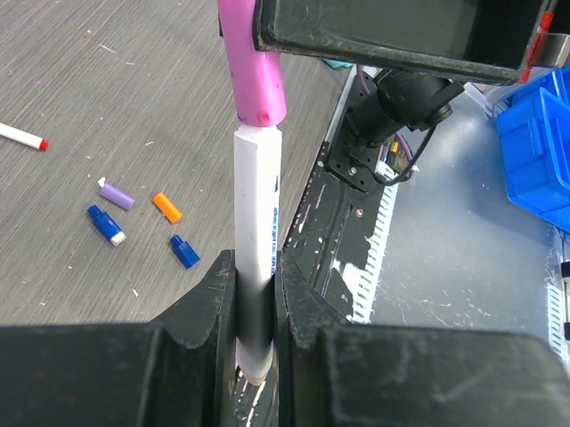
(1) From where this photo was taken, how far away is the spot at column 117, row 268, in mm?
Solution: 326 mm.
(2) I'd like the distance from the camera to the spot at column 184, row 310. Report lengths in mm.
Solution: 85 mm.
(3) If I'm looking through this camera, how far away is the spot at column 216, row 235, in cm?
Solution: 38.6 cm.
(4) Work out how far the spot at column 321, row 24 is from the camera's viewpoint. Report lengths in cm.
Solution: 8.0 cm.
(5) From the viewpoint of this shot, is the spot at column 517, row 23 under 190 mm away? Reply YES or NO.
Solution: YES.
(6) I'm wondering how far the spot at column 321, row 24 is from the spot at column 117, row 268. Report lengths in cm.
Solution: 30.3 cm.
